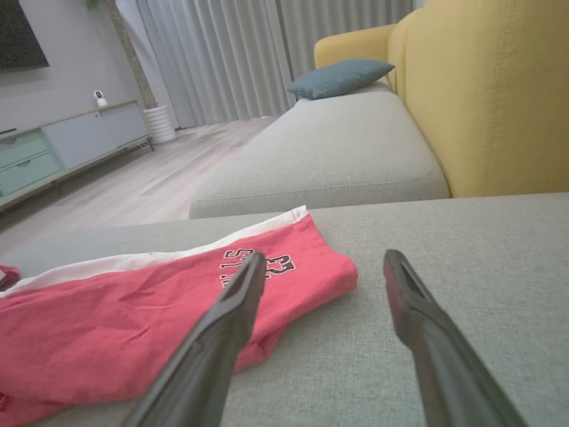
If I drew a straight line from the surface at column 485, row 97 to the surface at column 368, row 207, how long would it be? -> 24.7 cm
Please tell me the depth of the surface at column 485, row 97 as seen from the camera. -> 40.4 cm
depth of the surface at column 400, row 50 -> 142.7 cm
